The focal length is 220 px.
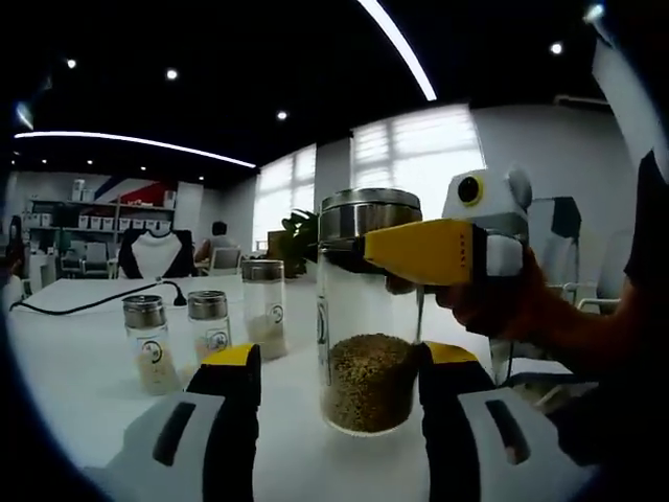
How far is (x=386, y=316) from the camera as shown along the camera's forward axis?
84 millimetres

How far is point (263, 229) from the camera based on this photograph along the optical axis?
3926 mm

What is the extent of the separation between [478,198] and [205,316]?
257 millimetres

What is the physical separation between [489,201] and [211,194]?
5.758 metres

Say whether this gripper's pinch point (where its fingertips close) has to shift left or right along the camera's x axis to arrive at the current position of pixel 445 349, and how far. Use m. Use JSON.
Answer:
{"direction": "right", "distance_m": 0.054}

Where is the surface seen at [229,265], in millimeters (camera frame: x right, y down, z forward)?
(-1370, 186, 2449)

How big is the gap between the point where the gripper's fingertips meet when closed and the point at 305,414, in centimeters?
8.6

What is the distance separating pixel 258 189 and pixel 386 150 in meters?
2.748

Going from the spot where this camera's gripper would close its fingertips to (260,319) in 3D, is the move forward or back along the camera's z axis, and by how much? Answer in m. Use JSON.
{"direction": "forward", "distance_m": 0.107}

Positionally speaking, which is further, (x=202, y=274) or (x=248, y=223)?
(x=248, y=223)

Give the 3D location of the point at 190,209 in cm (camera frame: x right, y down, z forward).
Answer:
(-340.7, -91.1, 408.1)

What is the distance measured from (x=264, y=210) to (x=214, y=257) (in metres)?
1.879

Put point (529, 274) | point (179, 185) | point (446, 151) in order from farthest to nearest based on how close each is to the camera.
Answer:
point (179, 185) → point (446, 151) → point (529, 274)

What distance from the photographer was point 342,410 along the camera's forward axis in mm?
82

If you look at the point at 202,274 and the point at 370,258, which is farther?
the point at 202,274

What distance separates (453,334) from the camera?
304mm

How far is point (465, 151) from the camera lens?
1980 mm

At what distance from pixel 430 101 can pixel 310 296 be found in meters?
2.822

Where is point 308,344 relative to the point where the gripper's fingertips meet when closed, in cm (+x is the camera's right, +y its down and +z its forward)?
(-4.3, 8.4, 16.7)

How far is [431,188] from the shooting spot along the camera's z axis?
2236 mm

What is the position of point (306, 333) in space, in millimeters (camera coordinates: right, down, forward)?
(-56, 135, 336)

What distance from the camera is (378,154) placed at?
2609 mm

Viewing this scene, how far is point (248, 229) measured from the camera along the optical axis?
422.1cm

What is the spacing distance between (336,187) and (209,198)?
3.605m

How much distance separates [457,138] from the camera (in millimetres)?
2029

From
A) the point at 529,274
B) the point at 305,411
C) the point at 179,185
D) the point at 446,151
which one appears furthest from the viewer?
the point at 179,185

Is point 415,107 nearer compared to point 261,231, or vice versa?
point 415,107
